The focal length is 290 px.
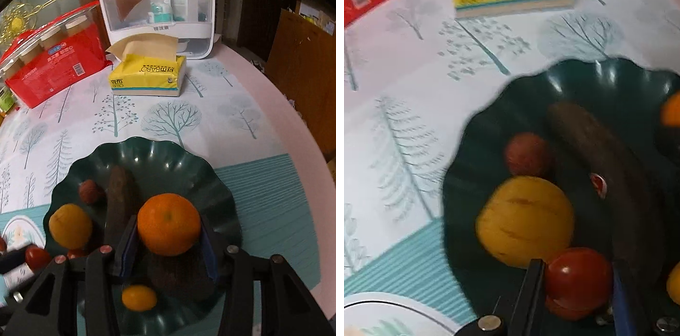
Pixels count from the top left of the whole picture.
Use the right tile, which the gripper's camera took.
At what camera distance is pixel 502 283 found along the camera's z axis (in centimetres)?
16.2

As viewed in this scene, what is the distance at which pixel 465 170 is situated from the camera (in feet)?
0.632

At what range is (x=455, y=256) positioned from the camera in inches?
6.47

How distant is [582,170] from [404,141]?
0.483 ft

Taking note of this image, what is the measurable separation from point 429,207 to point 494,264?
0.231 ft

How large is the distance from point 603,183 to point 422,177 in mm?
134

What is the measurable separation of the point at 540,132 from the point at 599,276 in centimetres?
13.1

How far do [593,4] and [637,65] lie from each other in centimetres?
14.2

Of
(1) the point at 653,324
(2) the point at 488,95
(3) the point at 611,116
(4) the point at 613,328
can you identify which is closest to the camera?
(1) the point at 653,324

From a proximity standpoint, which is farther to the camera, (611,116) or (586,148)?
(611,116)

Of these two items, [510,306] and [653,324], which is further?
[510,306]

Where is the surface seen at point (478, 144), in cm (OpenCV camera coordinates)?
(-2.3, -1.6, 20.1)

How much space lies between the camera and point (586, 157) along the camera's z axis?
178 millimetres

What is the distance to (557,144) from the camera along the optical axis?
0.209m

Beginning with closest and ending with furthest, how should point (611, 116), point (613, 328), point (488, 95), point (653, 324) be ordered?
point (653, 324), point (613, 328), point (611, 116), point (488, 95)

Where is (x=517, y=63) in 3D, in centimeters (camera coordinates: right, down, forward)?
(0.2, -9.7, 26.2)

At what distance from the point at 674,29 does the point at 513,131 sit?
9.41 inches

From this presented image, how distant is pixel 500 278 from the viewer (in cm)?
16.4

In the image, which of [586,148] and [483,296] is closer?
[483,296]

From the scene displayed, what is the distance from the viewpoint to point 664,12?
29.4 cm

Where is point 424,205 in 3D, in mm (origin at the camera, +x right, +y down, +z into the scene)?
(-65, 26, 209)

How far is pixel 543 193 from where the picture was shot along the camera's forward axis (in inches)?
5.83

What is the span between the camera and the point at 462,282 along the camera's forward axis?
15.8 cm
